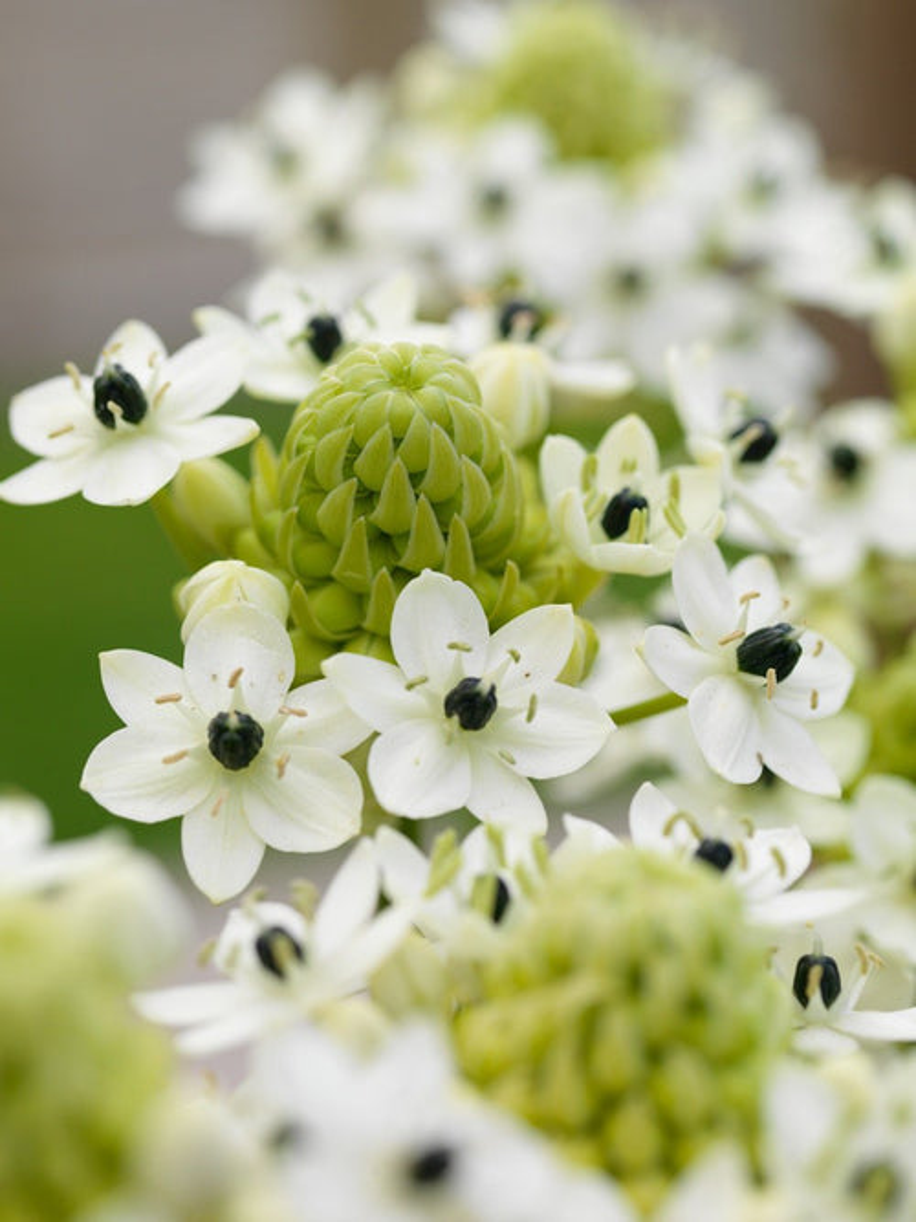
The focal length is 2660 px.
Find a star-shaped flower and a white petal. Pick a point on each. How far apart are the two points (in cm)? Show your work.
Star-shaped flower: pixel (228, 748), depth ≈ 22.8 cm
White petal: pixel (147, 775), depth ≈ 23.0 cm
Difference across the image ≈ 0.8 cm
Depth difference = 23.0 - 22.8 = 0.2 cm
Total distance = sqrt(difference across the image^2 + depth difference^2) = sqrt(0.8^2 + 0.2^2) = 0.8 cm
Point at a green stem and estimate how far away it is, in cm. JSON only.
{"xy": [647, 708], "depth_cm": 24.6}
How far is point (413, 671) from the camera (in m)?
0.227
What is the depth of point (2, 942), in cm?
17.4
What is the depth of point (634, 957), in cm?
19.1
